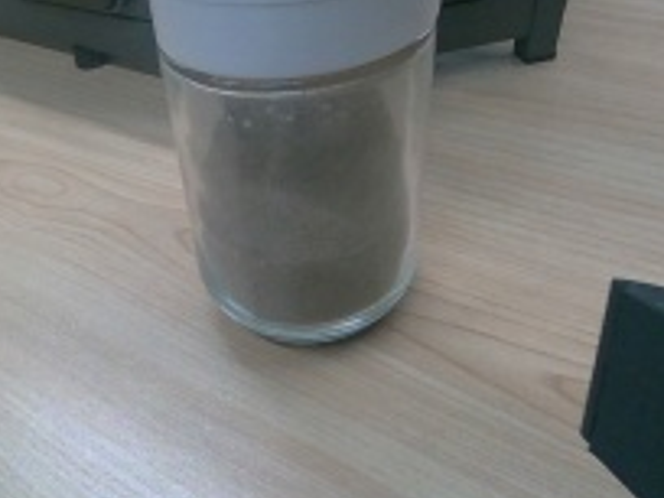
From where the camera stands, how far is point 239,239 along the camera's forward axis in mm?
171

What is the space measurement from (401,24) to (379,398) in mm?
92

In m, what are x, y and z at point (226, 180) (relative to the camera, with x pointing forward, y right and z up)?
(0.160, -0.024, 0.016)

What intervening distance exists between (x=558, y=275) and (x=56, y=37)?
10.23 inches

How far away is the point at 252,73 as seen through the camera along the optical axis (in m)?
0.14

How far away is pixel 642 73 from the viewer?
12.02 inches

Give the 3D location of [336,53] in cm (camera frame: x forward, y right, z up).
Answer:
(13.7, 0.0, 3.7)

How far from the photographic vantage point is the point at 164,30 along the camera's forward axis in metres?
0.14

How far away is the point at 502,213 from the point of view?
0.24 meters

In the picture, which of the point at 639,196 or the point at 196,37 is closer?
the point at 196,37

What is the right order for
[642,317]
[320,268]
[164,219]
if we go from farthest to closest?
[164,219] → [320,268] → [642,317]

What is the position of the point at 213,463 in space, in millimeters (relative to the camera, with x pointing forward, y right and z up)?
(169, -29, -52)

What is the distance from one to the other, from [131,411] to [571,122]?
0.19m

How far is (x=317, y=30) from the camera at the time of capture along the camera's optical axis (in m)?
0.13

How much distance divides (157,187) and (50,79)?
0.12 metres

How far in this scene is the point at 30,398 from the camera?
0.18m

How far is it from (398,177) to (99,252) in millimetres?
110

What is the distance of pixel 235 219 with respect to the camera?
0.550ft

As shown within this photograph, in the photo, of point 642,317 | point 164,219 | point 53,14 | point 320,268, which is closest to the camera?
point 642,317

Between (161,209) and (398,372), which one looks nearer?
(398,372)

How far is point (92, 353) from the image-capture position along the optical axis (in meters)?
0.20

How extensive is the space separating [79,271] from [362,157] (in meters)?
0.11

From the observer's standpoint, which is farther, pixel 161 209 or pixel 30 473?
pixel 161 209
